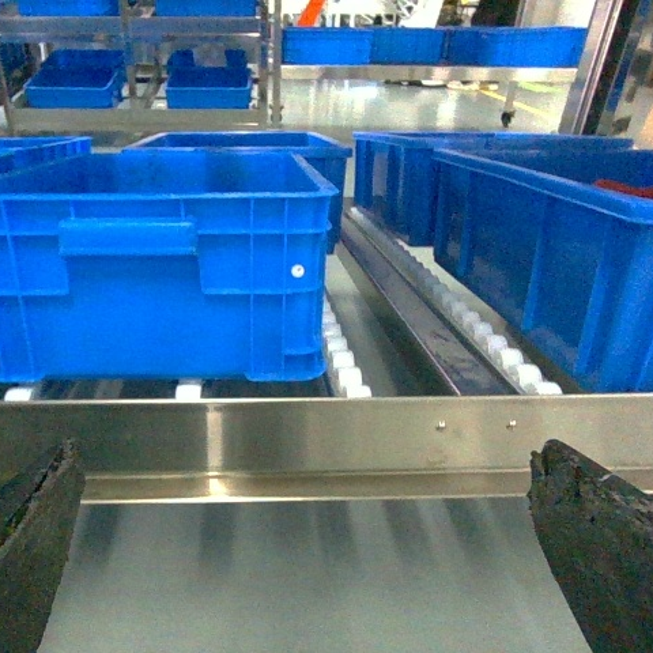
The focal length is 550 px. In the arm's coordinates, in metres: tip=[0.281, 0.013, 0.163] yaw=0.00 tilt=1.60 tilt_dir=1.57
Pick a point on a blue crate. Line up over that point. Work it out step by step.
Blue crate: pixel (142, 265)
Where the gripper would land: below the image
Error right in the image: about -0.099 m
Error up in the image: about 0.326 m
Image right, in the arm's axes = (cos(yaw), sin(yaw)) = (cos(0.00), sin(0.00)) = (1.000, 0.000)
Image up, in the arm's axes = (-sin(yaw), cos(yaw)) = (0.000, 1.000)
Move = error right * image right + error up * image up = -0.099 * (1.000, 0.000) + 0.326 * (0.000, 1.000) = (-0.099, 0.326) m
New position = tip + move = (0.281, 0.013) + (-0.099, 0.326) = (0.182, 0.339) m
Distance to move = sqrt((-0.099)^2 + 0.326^2) = 0.341 m
Lined up already (within 0.02 m)? 0.341 >= 0.02, so no
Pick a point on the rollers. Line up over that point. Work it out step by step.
Rollers: pixel (346, 369)
Where the gripper would land: below the image
Error right in the image: about 0.078 m
Error up in the image: about 0.361 m
Image right, in the arm's axes = (cos(yaw), sin(yaw)) = (cos(0.00), sin(0.00)) = (1.000, 0.000)
Image up, in the arm's axes = (-sin(yaw), cos(yaw)) = (0.000, 1.000)
Move = error right * image right + error up * image up = 0.078 * (1.000, 0.000) + 0.361 * (0.000, 1.000) = (0.078, 0.361) m
New position = tip + move = (0.281, 0.013) + (0.078, 0.361) = (0.359, 0.374) m
Distance to move = sqrt(0.078^2 + 0.361^2) = 0.369 m
Lined up already (within 0.02 m)? 0.369 >= 0.02, so no
